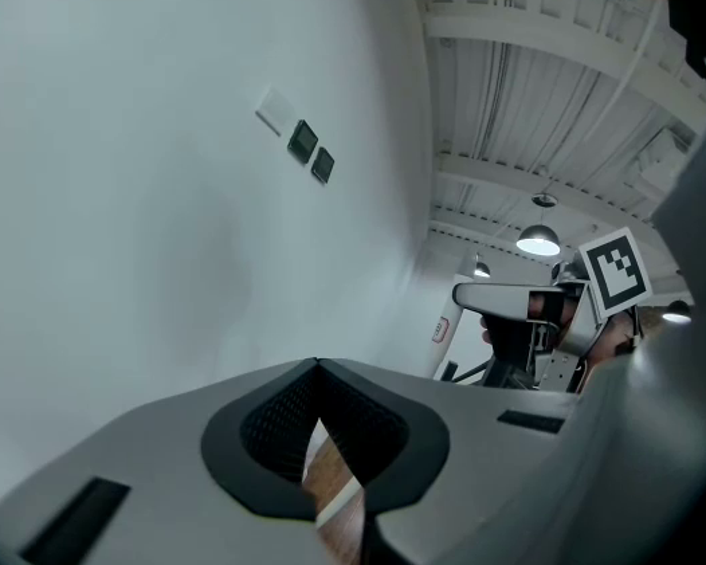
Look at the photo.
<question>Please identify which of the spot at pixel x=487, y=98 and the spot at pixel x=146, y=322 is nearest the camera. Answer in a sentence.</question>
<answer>Pretty sure it's the spot at pixel x=146, y=322.</answer>
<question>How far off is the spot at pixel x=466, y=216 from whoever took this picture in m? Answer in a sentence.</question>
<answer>Its depth is about 3.945 m.</answer>
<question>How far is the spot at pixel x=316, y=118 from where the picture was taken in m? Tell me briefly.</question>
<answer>Close to 0.458 m.</answer>
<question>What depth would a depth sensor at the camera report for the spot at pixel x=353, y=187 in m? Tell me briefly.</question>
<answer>Somewhere near 0.799 m.</answer>
